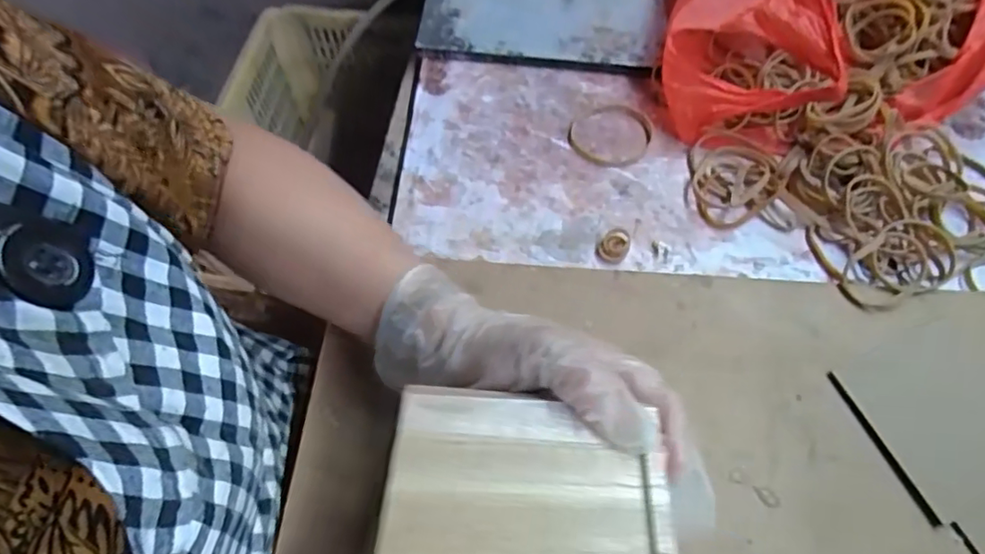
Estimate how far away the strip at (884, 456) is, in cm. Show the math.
Opposite edges: (827, 373), (940, 528)
Actual span ≈ 11.8 cm
Apparent span = sqrt((940 - 827)^2 + (528 - 373)^2) = 192 px
Focal length ≈ 580 px
Distance from the camera = focal length * actual span / apparent span = 580 * 11.8 / 192 = 35.6 cm
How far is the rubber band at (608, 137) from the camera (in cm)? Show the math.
Opposite edges: (565, 136), (653, 136)
Actual span ≈ 7.0 cm
Apparent span = 653 - 565 = 88 px
Distance from the camera = focal length * actual span / apparent span = 580 * 7.0 / 88 = 46.1 cm
